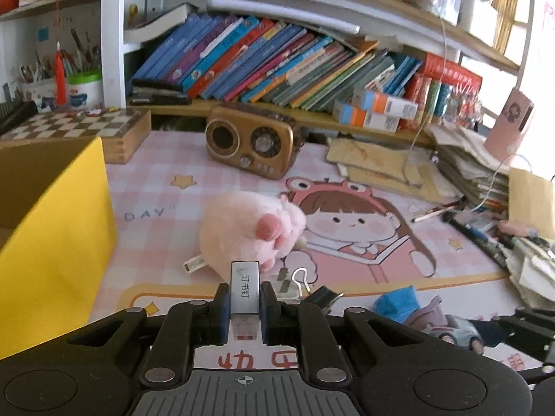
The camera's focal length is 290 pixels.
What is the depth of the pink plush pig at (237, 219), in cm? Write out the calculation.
Physical span ≈ 7.3 cm
Endpoints: (215, 197), (275, 258)
Span in the image = sqrt((275 - 215)^2 + (258 - 197)^2) = 86 px
Distance from the camera = focal length * physical span / span in the image = 290 * 7.3 / 86 = 24.6 cm
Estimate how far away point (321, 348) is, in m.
0.070
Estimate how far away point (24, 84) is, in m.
0.570
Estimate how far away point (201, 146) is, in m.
0.489
